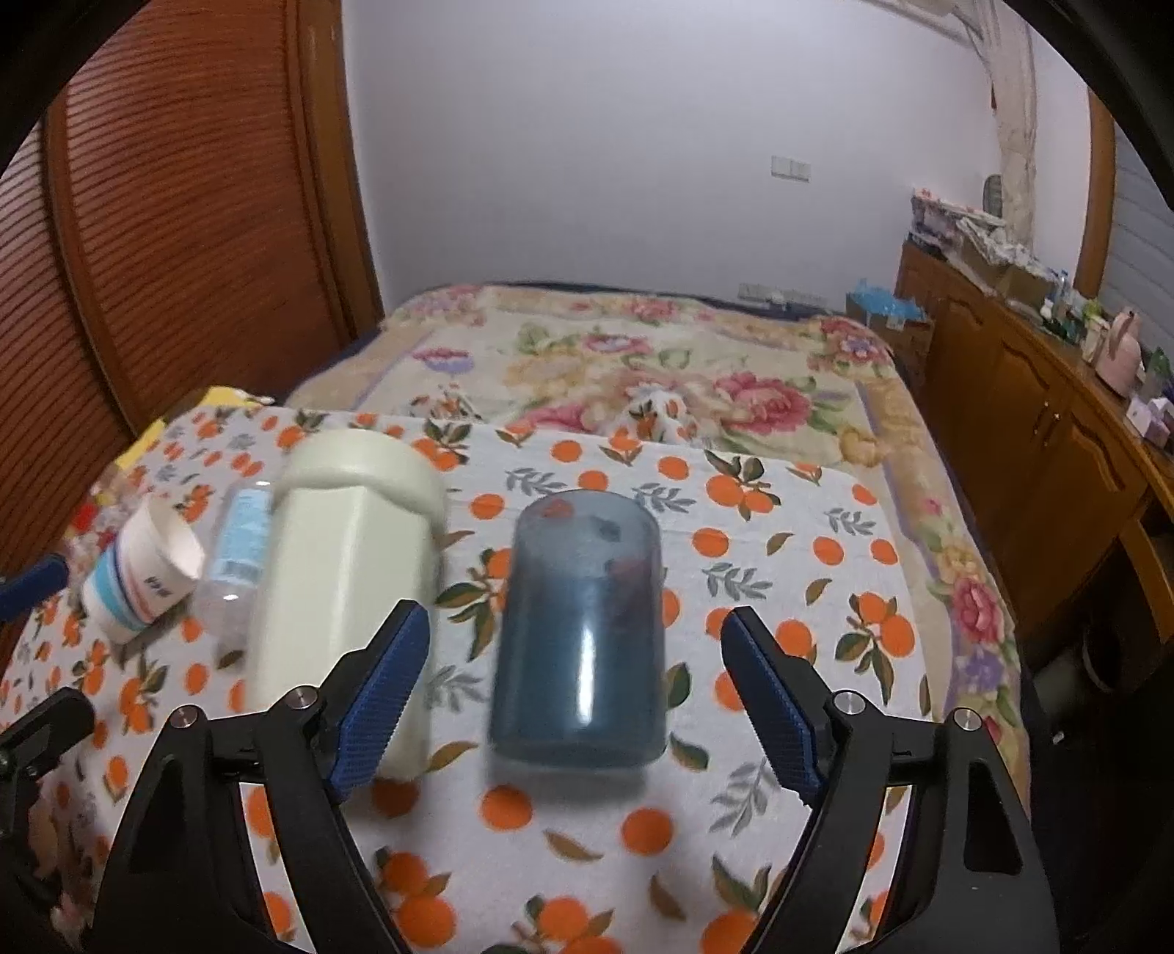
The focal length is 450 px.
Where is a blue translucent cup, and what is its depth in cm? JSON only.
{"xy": [580, 657], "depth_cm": 13.7}
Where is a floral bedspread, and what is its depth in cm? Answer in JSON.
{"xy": [813, 392], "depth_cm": 84.3}
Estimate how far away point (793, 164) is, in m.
1.352
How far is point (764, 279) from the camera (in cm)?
175.2
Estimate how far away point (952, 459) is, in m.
1.151
